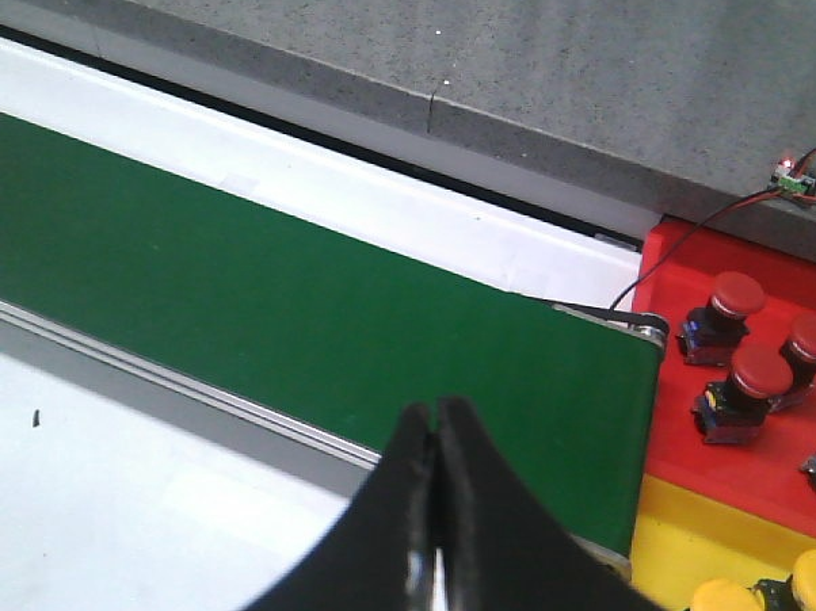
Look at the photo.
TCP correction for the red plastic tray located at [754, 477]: 21.9 cm right, 22.6 cm down.
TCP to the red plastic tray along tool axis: 29.0 cm.
